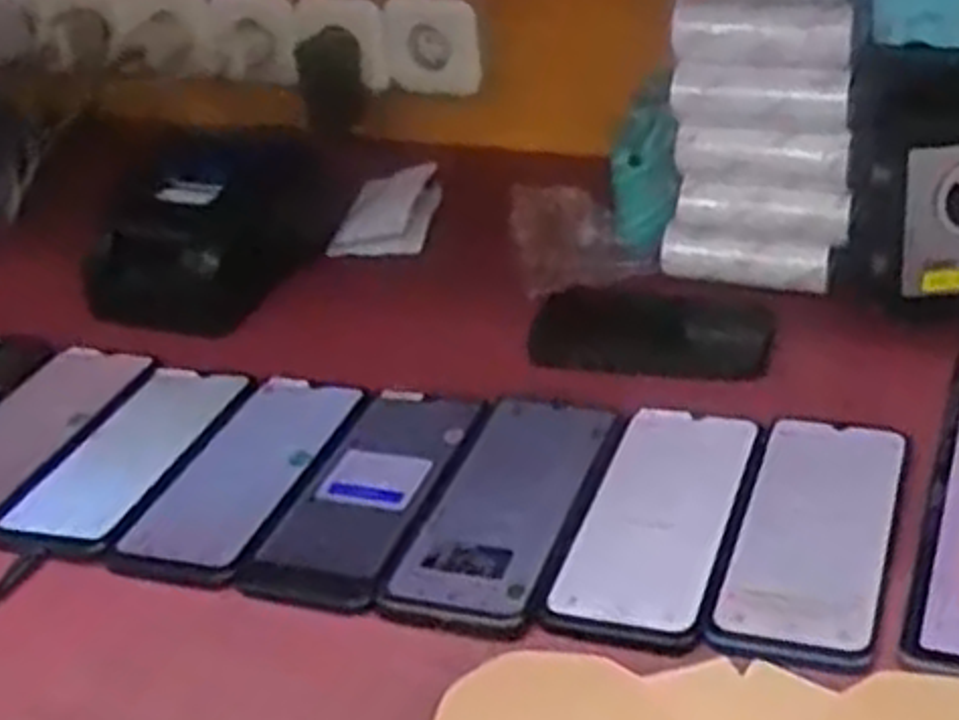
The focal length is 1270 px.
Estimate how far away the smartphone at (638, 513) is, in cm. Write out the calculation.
Opposite edges: (684, 411), (614, 639)
Physical size across the view ~ 12.3 cm
Size in the image = sqrt((684 - 614)**2 + (639 - 411)**2) = 239 px
Depth = focal length * physical size / size in the image = 1270 * 12.3 / 239 = 65.4 cm
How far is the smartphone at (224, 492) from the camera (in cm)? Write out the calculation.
Opposite edges: (326, 387), (159, 577)
Physical size across the view ~ 14.0 cm
Size in the image = sqrt((326 - 159)**2 + (577 - 387)**2) = 253 px
Depth = focal length * physical size / size in the image = 1270 * 14.0 / 253 = 70.3 cm
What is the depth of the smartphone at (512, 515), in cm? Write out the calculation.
Opposite edges: (549, 402), (444, 623)
Physical size across the view ~ 12.9 cm
Size in the image = sqrt((549 - 444)**2 + (623 - 402)**2) = 245 px
Depth = focal length * physical size / size in the image = 1270 * 12.9 / 245 = 66.9 cm
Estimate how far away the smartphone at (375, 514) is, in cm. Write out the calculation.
Opposite edges: (452, 399), (294, 603)
Physical size across the view ~ 14.0 cm
Size in the image = sqrt((452 - 294)**2 + (603 - 399)**2) = 258 px
Depth = focal length * physical size / size in the image = 1270 * 14.0 / 258 = 68.9 cm
